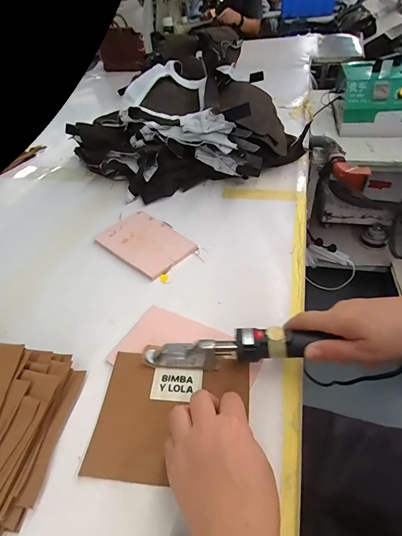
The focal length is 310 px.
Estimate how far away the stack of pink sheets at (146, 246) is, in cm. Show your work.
Edges: (95, 239), (197, 249)
Actual size ≈ 18.9 cm
Apparent size = √((197 − 95)² + (249 − 239)²) = 102 px
Depth = focal length × actual size ÷ apparent size = 310 × 18.9 ÷ 102 = 57.4 cm
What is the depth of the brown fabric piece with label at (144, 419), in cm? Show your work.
Edges: (99, 413), (247, 413)
Actual size ≈ 16.6 cm
Apparent size = 247 − 99 = 148 px
Depth = focal length × actual size ÷ apparent size = 310 × 16.6 ÷ 148 = 34.8 cm
